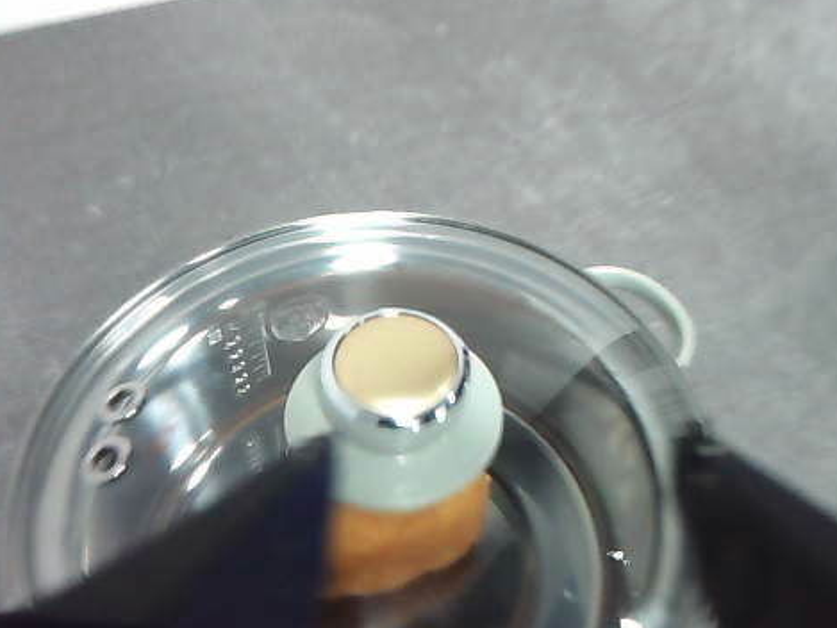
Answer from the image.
What's the along-axis gap between the gripper tips and the knob near (393, 407) (centimeters)? Digits only. Answer: 9.4
how much distance between gripper fingers and the lid near (191, 395)
In centimeters, please. Digits only. Answer: 22.9
aligned with the knob near (393, 407) within 4 centimeters? Answer: No
